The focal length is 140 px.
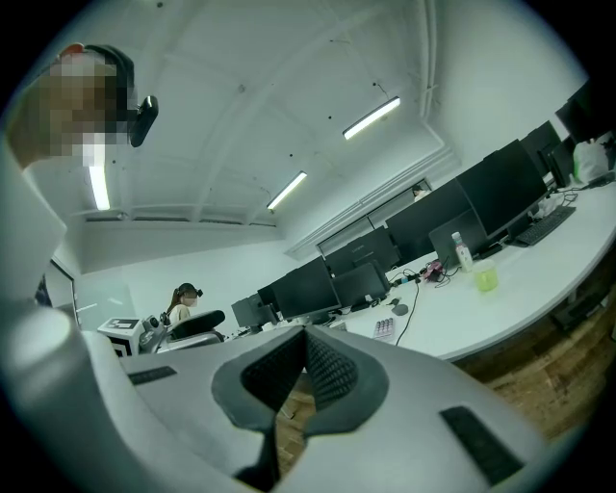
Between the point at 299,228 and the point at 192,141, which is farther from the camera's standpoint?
the point at 299,228

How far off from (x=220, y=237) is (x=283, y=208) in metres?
2.028

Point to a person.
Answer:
[181, 300]

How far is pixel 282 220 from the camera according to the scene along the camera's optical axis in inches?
186.60

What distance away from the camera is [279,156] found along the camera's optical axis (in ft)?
8.756

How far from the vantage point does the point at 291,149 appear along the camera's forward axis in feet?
8.607

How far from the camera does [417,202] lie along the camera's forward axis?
0.856 metres

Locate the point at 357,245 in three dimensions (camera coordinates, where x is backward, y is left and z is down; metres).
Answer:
(-1.122, -0.393, -0.044)

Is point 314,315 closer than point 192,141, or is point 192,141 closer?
point 314,315

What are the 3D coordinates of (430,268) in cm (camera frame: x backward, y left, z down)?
(-78.6, -80.3, 11.5)

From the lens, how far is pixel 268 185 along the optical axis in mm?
3267

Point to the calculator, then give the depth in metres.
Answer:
[385, 329], 0.505 metres

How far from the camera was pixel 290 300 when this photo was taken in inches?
40.78

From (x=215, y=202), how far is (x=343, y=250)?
3.217 m

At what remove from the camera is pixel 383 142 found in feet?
9.269

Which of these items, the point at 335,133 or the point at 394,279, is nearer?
the point at 394,279

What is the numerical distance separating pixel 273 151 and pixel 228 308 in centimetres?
320.9

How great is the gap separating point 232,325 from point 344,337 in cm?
306.1

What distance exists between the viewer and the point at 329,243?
14.606ft
